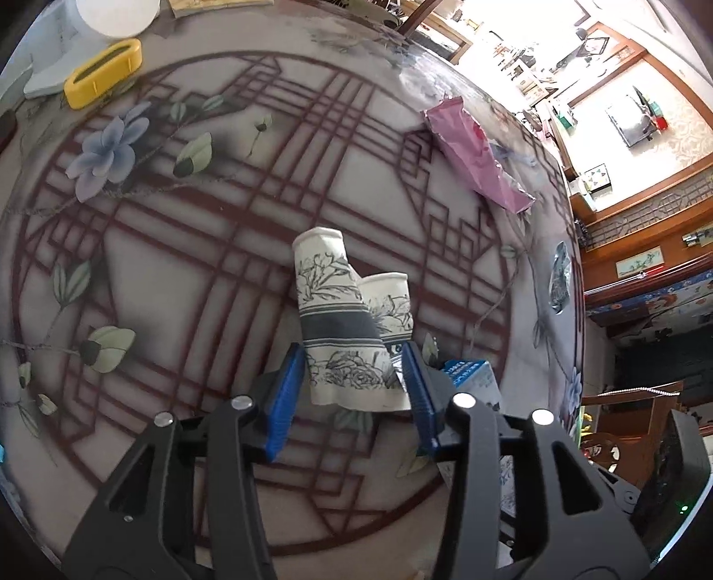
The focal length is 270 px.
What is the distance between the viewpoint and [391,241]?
195mm

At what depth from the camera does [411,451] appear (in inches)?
6.28

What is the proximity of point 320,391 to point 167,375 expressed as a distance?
0.09 meters

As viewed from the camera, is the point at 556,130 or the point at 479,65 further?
the point at 479,65

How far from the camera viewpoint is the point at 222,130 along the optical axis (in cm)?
16.3

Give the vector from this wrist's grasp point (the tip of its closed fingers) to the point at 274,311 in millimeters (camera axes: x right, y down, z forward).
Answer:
(-45, -17, 20)

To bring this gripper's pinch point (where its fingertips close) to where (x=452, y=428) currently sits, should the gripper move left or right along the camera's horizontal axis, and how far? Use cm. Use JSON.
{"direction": "right", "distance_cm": 2.8}

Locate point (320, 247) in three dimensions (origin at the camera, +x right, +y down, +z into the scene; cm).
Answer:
(-1.6, -1.5, 12.8)

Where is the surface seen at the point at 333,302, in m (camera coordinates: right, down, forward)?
(-0.009, 0.010, 0.121)

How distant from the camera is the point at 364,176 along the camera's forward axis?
20.1 cm

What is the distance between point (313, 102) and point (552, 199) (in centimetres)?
40.5

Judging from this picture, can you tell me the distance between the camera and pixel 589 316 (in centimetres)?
180.3

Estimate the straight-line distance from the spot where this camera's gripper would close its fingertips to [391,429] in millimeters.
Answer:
73

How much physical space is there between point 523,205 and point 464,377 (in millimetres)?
188

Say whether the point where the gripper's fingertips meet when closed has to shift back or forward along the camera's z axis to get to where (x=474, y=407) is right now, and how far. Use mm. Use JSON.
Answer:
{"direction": "back", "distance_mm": 62}

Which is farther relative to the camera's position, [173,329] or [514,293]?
[514,293]

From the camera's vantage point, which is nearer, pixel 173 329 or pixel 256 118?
pixel 173 329

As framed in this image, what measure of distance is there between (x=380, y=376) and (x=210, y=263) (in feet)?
0.36

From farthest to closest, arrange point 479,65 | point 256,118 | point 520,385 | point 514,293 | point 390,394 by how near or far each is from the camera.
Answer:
point 479,65
point 514,293
point 520,385
point 256,118
point 390,394

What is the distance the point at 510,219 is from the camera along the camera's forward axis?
0.27 m

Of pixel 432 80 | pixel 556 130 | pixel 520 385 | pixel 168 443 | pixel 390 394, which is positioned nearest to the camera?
pixel 168 443

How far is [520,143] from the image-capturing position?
0.37m

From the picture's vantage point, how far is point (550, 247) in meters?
0.31

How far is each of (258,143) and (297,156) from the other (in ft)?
0.10

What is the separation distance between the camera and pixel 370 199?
198mm

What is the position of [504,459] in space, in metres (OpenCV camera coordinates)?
(0.114, 0.136, 0.152)
